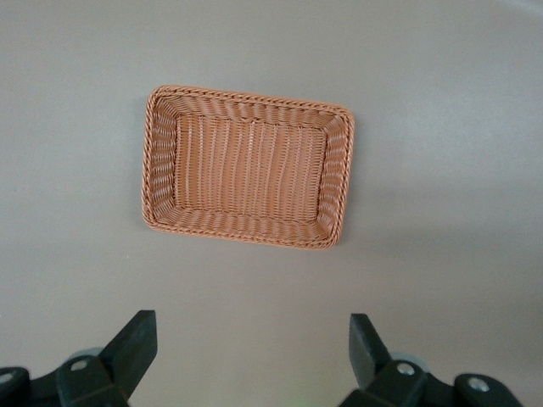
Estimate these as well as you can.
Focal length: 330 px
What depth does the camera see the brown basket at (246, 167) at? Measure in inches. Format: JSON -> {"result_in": 23.8}
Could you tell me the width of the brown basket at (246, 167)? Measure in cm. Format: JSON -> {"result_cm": 24.2}
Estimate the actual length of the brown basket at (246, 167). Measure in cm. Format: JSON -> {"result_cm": 34.3}
